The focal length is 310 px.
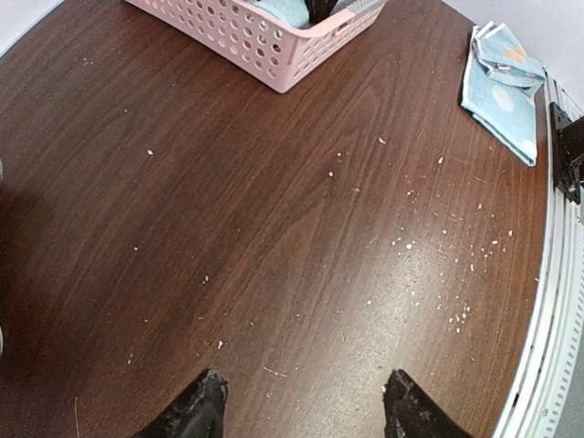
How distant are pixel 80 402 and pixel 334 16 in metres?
0.368

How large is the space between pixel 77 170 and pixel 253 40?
184 millimetres

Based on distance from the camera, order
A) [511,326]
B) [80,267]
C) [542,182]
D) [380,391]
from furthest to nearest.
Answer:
[542,182]
[511,326]
[380,391]
[80,267]

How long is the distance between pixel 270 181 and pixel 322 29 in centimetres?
13.0

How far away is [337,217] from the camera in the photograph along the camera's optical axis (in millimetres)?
245

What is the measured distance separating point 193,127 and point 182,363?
0.186m

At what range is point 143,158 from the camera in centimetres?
22.3

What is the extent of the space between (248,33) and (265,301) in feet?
0.718

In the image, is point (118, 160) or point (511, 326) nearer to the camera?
point (118, 160)

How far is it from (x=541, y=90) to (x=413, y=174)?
1.352 ft

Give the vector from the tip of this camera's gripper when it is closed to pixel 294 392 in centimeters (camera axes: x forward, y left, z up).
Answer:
(10.9, 0.5, -6.7)

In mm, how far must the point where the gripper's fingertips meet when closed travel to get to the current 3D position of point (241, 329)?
123

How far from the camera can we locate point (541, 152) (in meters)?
0.347

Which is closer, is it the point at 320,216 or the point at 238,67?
the point at 320,216

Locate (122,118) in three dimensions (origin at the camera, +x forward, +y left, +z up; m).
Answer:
(0.227, 0.155, 0.096)

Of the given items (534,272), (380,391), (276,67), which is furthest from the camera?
(534,272)

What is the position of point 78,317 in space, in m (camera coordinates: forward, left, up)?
(0.181, 0.164, -0.066)

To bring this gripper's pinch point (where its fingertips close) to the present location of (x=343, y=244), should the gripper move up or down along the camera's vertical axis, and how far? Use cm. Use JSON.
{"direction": "up", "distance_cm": 4.1}

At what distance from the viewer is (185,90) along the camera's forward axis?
246mm

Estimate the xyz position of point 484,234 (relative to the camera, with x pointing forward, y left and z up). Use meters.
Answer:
(0.277, -0.190, -0.006)

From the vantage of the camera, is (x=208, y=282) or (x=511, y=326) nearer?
(x=208, y=282)

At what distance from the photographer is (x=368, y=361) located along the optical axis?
0.220 meters

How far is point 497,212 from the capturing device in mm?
290

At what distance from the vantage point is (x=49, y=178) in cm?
19.9

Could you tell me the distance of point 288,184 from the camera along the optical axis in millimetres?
243

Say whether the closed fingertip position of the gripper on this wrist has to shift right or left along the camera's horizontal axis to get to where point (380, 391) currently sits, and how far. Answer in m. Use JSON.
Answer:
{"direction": "right", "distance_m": 0.063}

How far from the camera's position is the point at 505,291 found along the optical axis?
0.874 ft
